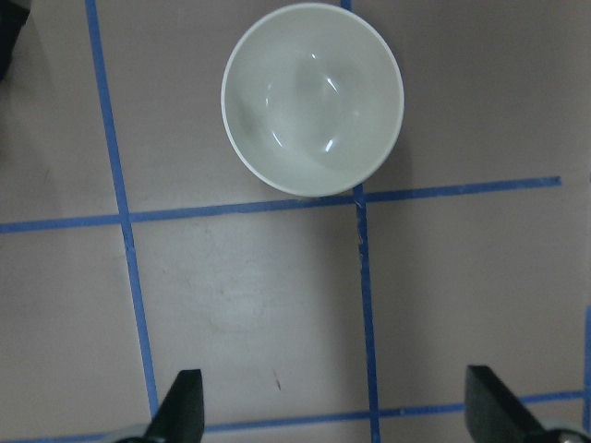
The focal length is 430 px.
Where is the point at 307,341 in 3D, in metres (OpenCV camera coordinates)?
(0.005, 0.135, 0.482)

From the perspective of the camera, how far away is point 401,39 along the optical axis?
1.333 ft

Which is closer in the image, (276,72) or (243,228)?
(276,72)

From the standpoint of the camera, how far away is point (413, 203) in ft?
1.465

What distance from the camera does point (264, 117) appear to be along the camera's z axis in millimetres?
423

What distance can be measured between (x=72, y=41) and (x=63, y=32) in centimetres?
1.1

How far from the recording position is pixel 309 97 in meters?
0.420

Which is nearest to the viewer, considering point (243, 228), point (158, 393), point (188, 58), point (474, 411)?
point (474, 411)

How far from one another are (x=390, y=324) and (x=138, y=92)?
35.4 cm

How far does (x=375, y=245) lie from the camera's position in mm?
457

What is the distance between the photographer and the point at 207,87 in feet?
1.359

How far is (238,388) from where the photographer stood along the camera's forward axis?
49.3 centimetres

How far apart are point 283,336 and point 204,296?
3.86 inches

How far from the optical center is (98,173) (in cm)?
43.2

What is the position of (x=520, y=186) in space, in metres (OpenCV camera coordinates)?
(0.223, -0.034, 0.443)

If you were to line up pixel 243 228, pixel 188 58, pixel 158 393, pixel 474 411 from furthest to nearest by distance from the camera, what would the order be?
1. pixel 158 393
2. pixel 243 228
3. pixel 188 58
4. pixel 474 411

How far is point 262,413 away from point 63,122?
0.379m

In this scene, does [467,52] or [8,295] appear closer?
[467,52]

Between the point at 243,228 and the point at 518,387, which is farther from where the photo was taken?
the point at 518,387

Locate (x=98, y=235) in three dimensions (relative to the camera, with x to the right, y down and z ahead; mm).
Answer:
(-213, 16, 449)

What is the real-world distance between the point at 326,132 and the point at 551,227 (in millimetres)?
258

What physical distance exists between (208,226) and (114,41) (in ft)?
0.640

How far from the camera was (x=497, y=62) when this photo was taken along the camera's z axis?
411 millimetres
